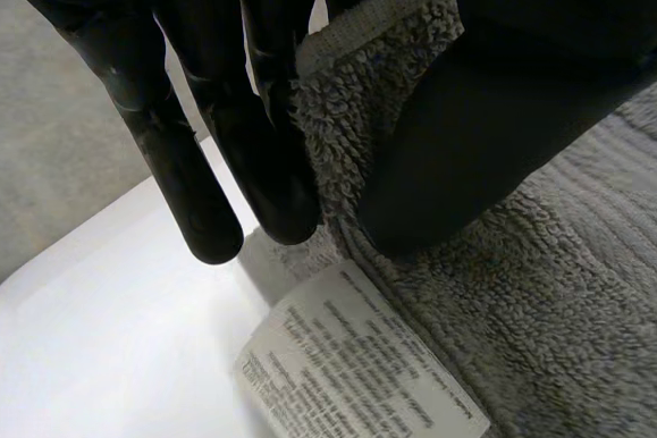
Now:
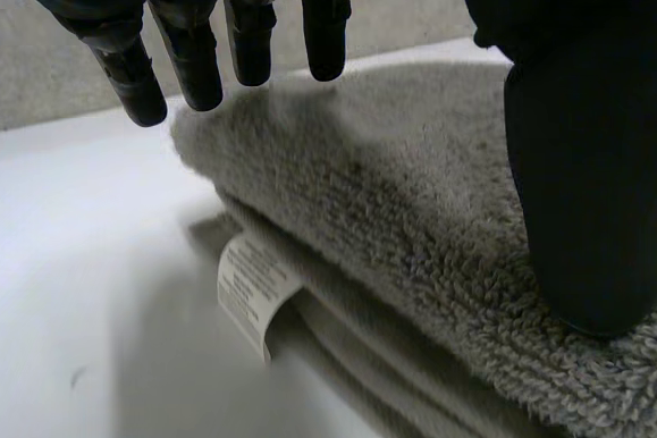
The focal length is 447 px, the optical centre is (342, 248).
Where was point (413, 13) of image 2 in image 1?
out of view
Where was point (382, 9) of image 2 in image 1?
out of view
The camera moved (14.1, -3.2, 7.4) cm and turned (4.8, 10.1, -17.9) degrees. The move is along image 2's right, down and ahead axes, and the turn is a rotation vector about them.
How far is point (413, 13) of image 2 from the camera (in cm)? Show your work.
Match in image 1: out of view, so can't triangulate
Depth ≈ 72.2 cm
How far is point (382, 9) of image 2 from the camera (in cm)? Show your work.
Match in image 1: out of view, so can't triangulate
Depth ≈ 69.5 cm
